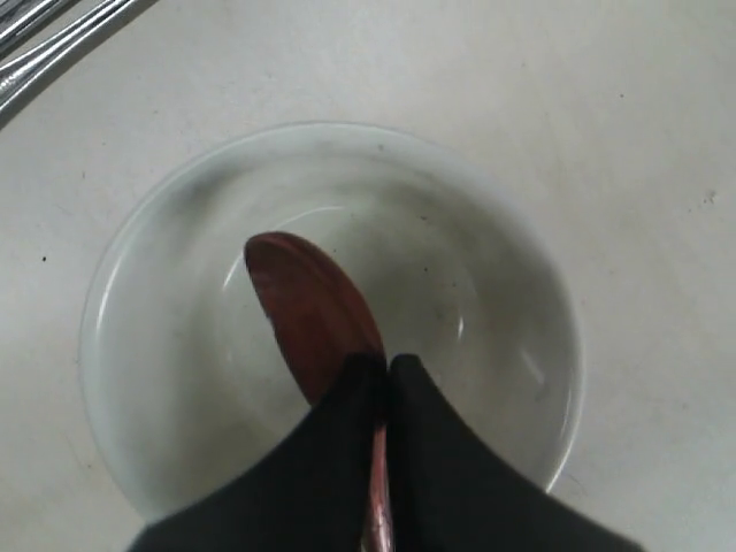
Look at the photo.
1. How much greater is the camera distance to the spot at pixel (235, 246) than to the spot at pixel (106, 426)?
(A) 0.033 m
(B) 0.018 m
(A) 0.033 m
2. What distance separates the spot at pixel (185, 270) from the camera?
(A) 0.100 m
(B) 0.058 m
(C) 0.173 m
(C) 0.173 m
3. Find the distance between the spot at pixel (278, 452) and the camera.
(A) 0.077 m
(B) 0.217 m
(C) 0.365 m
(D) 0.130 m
(A) 0.077 m
